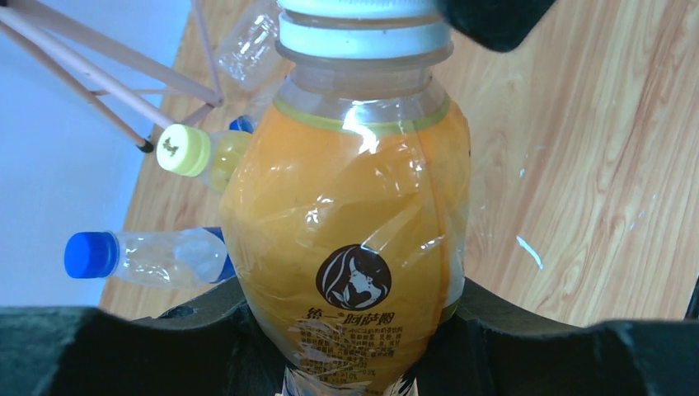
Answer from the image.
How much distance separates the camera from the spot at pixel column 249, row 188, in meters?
0.07 meters

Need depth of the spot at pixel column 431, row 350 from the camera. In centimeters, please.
9 centimeters

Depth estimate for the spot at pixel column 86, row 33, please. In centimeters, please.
33 centimeters

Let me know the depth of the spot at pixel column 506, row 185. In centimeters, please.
33 centimeters

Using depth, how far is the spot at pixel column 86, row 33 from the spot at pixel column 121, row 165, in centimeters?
31 centimeters

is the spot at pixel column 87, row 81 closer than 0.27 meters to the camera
no

